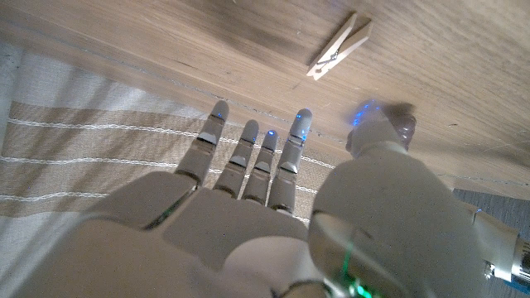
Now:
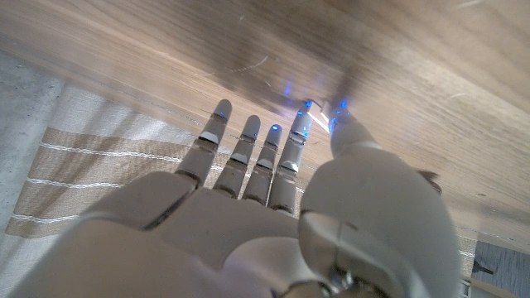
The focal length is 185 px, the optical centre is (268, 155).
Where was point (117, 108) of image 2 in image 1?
[88, 76]
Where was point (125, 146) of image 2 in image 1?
[103, 118]
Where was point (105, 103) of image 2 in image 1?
[74, 72]
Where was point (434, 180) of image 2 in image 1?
[409, 113]
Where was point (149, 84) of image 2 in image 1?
[112, 32]
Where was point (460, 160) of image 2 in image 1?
[433, 78]
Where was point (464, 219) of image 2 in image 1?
[441, 163]
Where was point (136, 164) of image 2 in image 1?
[118, 137]
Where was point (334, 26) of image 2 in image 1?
out of view
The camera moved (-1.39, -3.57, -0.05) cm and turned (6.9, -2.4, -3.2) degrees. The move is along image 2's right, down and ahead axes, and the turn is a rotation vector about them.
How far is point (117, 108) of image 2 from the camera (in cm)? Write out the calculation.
Same point in image 1: (88, 76)
Lens distortion: small, but non-square pixels can throw off triangulation
Depth ~ 62.3 cm
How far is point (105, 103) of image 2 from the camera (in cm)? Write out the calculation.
Same point in image 1: (74, 72)
Lens distortion: small, but non-square pixels can throw off triangulation
Depth ~ 62.1 cm
